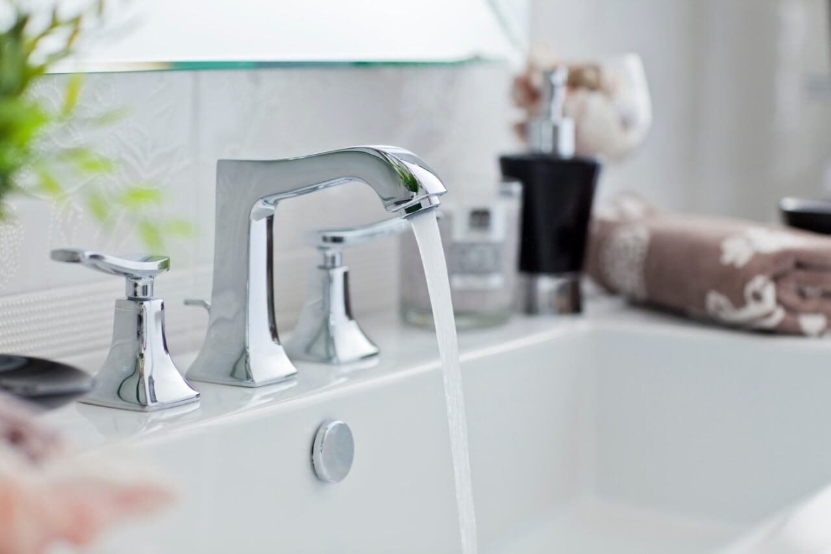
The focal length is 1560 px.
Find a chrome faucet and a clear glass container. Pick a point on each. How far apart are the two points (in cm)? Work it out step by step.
Chrome faucet: pixel (252, 249), depth ≈ 85.7 cm
Clear glass container: pixel (469, 262), depth ≈ 104.0 cm
Gap across the image ≈ 12.6 cm
Depth gap = 104.0 − 85.7 = 18.3 cm
Distance = √(gap across the image² + depth gap²) = √(12.6² + 18.3²) = 22.2 cm
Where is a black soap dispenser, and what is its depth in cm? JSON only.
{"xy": [552, 205], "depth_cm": 109.9}
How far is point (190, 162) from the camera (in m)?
0.923
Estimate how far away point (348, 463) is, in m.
0.866
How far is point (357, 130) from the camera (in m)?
1.059
